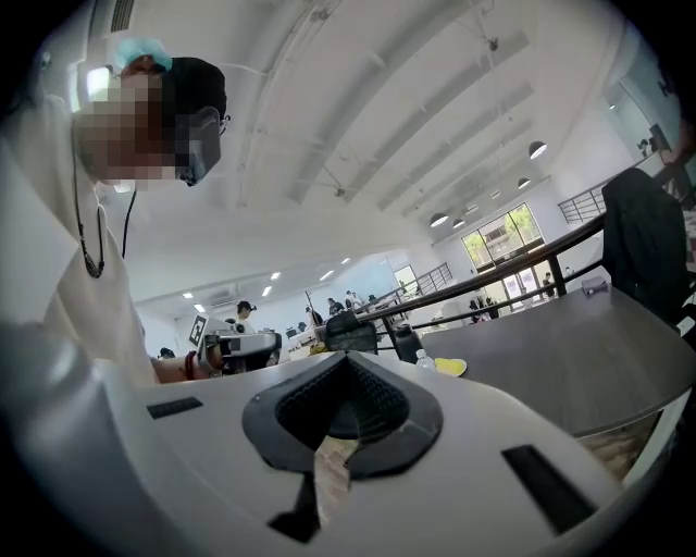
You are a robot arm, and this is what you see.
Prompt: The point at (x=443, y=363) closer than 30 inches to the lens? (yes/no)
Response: yes

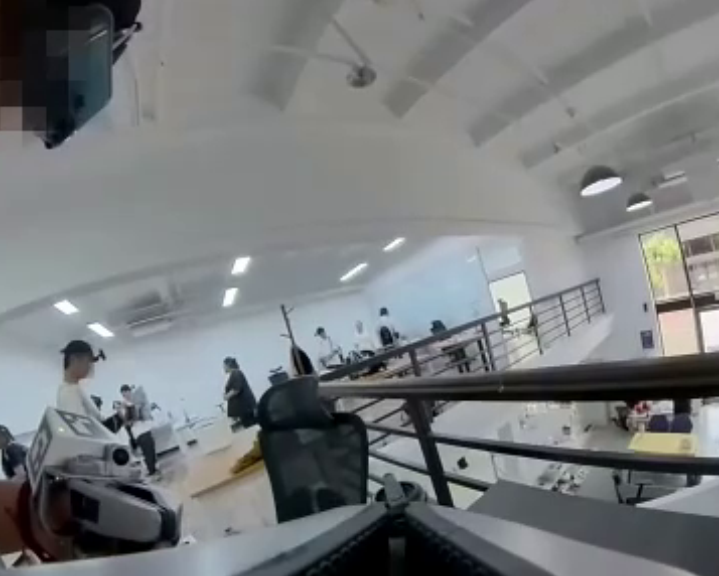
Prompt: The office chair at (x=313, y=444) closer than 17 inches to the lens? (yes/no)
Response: no

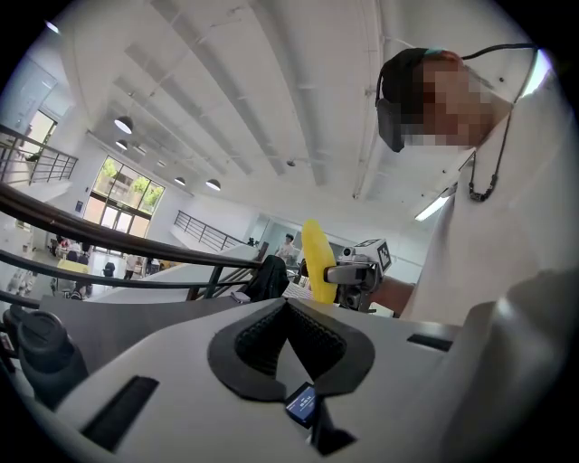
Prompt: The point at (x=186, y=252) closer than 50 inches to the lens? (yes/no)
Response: yes

